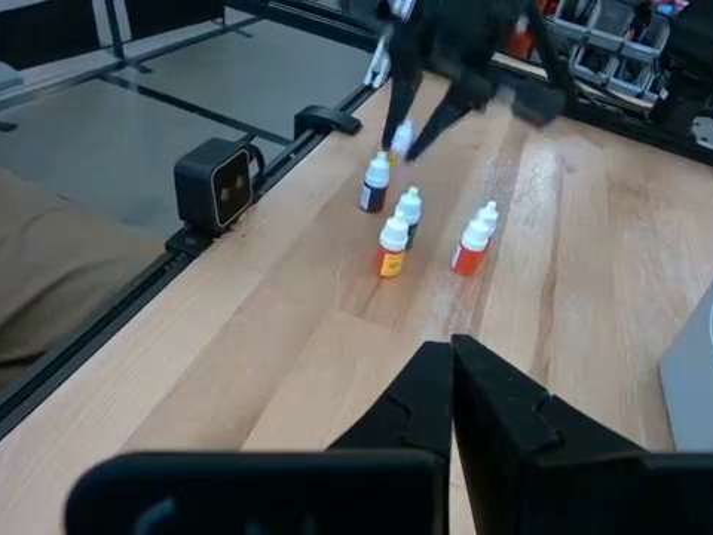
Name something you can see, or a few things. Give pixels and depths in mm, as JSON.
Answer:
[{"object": "bottle", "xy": [401, 141], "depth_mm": 375}]

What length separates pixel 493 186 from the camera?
445 mm

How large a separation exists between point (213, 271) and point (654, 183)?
468 mm

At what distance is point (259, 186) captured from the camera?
387 millimetres

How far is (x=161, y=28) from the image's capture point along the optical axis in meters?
2.607

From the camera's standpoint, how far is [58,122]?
76.11 inches

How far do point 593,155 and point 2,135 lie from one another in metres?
1.998

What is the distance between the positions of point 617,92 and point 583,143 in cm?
16.5

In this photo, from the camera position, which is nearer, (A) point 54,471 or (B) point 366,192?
(A) point 54,471

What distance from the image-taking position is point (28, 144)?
1.801 meters

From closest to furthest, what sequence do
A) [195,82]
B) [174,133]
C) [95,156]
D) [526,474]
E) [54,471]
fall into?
[526,474], [54,471], [95,156], [174,133], [195,82]

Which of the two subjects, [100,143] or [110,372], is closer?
[110,372]

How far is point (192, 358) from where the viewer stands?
262 millimetres

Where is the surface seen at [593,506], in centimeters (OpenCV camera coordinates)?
(2.2, 2.2, 4.2)

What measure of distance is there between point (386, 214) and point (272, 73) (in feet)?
8.013

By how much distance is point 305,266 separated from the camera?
327 mm

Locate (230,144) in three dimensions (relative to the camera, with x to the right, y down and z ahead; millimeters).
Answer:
(-80, -80, 326)

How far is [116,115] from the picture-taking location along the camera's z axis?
80.12 inches
